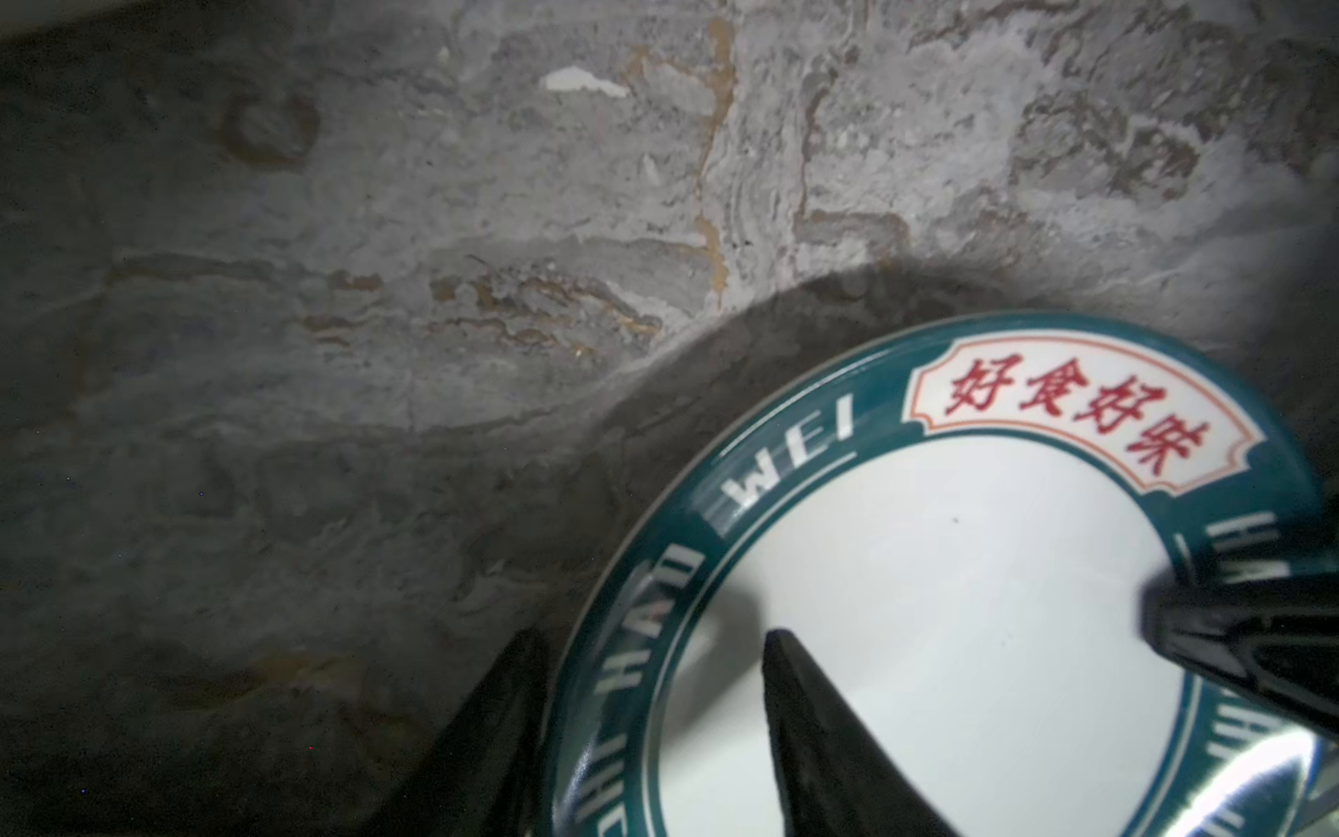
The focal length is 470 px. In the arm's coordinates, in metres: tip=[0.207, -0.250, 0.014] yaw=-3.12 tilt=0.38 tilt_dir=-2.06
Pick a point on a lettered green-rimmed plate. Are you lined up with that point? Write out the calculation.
Lettered green-rimmed plate: at (941, 513)
Going straight down, the gripper lands at: (657, 667)
Offset right in the picture ~ 0.065 m
Offset up in the picture ~ 0.025 m
Picture right, in the arm's axes = (cos(yaw), sin(yaw)) = (cos(-3.12), sin(-3.12)) = (-1.000, -0.022)
Picture up, in the arm's axes = (-sin(yaw), cos(yaw)) = (0.022, -1.000)
Move = offset right * picture right + offset up * picture up = 0.065 * (-1.000, -0.022) + 0.025 * (0.022, -1.000) = (-0.064, -0.026) m
Target = tip + move = (0.207, -0.250) + (-0.064, -0.026) = (0.143, -0.276) m
Length of the move = sqrt((-0.064)**2 + (-0.026)**2) = 0.069 m
Lined up (within 0.02 m)? 0.069 >= 0.02, so no
